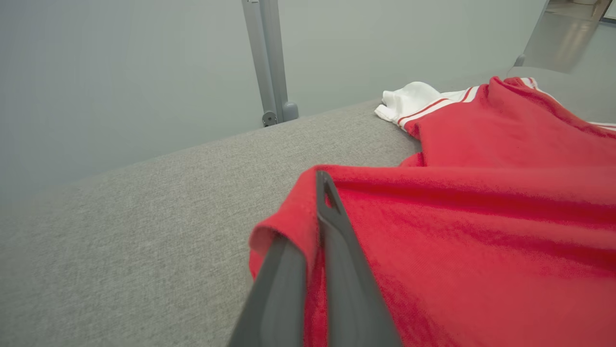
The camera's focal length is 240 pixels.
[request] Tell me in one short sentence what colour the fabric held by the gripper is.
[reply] The fabric is red.
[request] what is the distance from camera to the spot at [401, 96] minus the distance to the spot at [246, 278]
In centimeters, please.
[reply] 15.7
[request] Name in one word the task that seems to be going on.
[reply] Folding
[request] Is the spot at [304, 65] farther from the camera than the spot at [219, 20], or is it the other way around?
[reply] spot at [304, 65]
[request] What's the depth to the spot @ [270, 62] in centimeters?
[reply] 53.2
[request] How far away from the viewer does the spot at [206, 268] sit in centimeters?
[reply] 14.0
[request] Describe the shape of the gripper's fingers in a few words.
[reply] Long and tapering to narrow tips.
